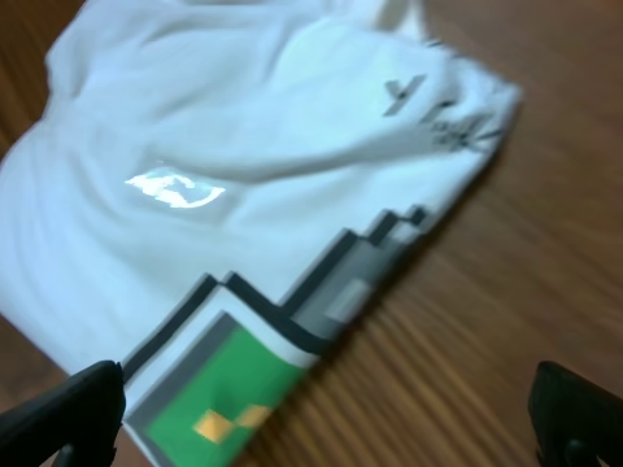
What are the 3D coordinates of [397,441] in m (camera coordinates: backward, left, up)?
(-0.141, -0.029, -0.071)

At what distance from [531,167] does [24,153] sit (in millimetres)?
218

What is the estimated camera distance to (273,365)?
0.431 ft

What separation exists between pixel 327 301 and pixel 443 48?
0.334ft

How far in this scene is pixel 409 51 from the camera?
15.1 centimetres

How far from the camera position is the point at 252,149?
16.3 centimetres

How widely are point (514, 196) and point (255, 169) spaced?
0.094m

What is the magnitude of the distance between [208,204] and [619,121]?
148mm

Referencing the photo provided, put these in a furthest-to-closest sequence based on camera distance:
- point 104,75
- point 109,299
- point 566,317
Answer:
point 104,75, point 109,299, point 566,317

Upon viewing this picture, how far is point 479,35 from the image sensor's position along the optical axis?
15.2 cm

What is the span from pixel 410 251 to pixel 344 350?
0.043 meters

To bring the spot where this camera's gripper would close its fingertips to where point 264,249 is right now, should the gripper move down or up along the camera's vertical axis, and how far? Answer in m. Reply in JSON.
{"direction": "up", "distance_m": 0.028}

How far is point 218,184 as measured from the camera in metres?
0.166

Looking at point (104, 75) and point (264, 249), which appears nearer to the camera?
point (264, 249)

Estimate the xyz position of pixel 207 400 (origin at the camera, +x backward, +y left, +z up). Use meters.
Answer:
(-0.134, 0.033, -0.053)

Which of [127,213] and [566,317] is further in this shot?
[127,213]

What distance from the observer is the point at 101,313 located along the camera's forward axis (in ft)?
0.548

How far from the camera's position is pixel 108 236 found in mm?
174

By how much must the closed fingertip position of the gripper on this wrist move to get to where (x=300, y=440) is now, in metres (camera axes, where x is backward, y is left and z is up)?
(-0.056, 0.007, -0.040)

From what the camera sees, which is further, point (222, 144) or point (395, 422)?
point (222, 144)

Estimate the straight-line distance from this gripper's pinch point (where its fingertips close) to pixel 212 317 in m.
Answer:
0.056

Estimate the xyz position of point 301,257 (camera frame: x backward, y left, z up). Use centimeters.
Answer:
(-14.6, 0.3, -0.8)

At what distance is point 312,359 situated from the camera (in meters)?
0.135

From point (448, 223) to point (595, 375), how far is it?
2.59 inches

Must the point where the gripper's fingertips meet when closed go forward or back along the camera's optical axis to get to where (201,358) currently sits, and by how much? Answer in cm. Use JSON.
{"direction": "forward", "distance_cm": 4.1}

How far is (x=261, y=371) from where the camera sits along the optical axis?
5.20 inches

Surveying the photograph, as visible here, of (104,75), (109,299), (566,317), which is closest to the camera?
(566,317)
